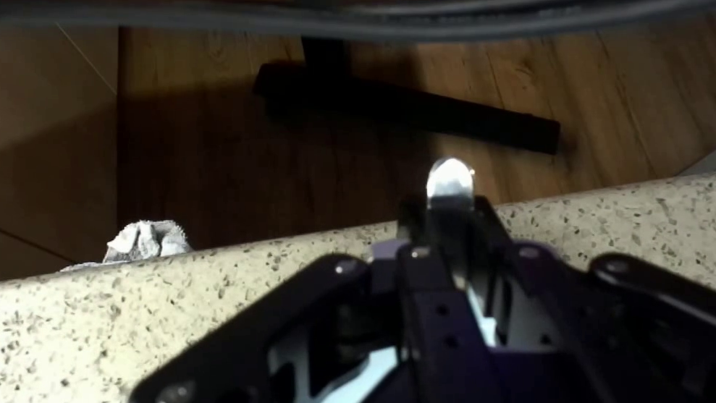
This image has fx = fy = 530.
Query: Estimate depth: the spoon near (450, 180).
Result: approx. 0.162 meters
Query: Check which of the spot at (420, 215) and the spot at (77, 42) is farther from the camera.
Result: the spot at (77, 42)
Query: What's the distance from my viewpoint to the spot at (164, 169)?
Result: approx. 1.155 meters
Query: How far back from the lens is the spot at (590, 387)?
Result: approx. 0.083 meters
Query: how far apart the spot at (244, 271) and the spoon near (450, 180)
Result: approx. 0.123 meters
